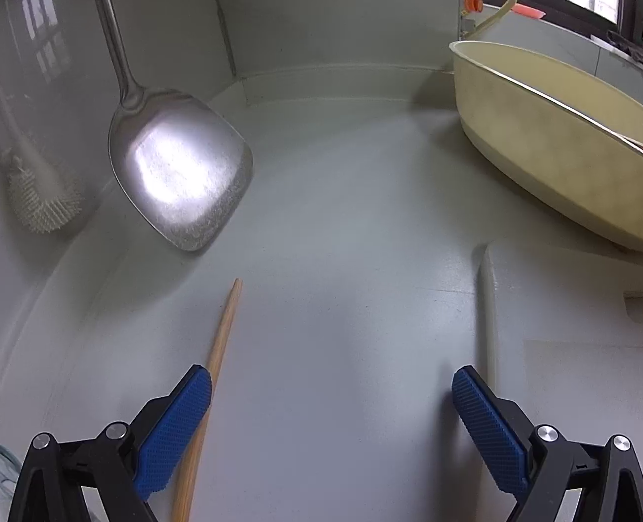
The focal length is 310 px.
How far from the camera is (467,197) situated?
0.591 feet

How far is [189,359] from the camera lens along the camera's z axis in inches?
5.28

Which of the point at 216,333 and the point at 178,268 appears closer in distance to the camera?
the point at 216,333

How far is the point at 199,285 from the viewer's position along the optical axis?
6.48 inches

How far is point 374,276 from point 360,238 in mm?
28

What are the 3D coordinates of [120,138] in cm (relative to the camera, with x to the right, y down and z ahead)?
(-10.6, -6.7, 12.6)

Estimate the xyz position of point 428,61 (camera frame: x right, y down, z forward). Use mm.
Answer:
(118, -229, 276)

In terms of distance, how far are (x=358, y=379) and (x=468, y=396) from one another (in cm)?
4.5

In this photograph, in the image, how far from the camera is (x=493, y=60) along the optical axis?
0.829 ft

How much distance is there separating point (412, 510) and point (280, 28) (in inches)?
16.65

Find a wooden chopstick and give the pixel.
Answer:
(197, 439)

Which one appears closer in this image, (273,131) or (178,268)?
(178,268)

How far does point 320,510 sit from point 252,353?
0.075m

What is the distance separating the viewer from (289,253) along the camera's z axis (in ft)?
0.558

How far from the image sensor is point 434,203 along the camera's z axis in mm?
180

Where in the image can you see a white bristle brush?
[41, 195]

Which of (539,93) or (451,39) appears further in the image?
(451,39)

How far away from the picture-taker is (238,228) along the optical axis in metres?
0.191

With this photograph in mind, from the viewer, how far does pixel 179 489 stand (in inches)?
3.56

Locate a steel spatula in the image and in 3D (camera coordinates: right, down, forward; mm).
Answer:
(178,170), at (-73, -47, 139)
